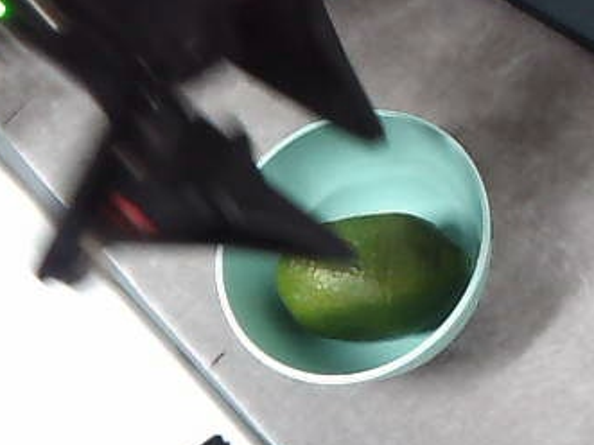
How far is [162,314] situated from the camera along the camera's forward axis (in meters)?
0.43

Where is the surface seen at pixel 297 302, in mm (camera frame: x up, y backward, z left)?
(-34, -342, 0)

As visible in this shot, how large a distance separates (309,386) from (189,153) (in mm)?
177

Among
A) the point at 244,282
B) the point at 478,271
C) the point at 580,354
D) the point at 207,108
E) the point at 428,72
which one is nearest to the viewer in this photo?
the point at 478,271

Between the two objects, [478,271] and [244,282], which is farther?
[244,282]

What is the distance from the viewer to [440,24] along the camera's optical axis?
422mm

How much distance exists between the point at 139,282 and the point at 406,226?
0.17 metres

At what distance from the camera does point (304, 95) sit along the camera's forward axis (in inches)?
10.36

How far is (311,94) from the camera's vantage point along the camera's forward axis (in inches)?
10.25

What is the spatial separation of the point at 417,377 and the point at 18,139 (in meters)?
0.30

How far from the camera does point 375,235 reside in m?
0.33

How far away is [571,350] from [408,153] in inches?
4.39

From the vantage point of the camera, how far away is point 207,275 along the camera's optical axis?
425 millimetres

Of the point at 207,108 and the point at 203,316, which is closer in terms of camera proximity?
the point at 203,316

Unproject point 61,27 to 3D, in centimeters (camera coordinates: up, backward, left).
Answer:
(4.7, -21.2, 5.6)

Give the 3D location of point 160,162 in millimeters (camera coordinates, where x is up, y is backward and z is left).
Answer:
(16, -230, 36)

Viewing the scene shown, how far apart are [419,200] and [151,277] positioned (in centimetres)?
15.3

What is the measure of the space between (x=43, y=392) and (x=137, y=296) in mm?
66

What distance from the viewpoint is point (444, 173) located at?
34.5 centimetres

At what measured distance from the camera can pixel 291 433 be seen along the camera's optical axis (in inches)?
14.66

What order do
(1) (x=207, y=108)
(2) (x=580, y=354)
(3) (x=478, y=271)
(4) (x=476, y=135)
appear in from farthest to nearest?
(1) (x=207, y=108)
(4) (x=476, y=135)
(2) (x=580, y=354)
(3) (x=478, y=271)

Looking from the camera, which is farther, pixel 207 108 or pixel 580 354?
pixel 207 108

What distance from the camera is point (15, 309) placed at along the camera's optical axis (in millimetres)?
467
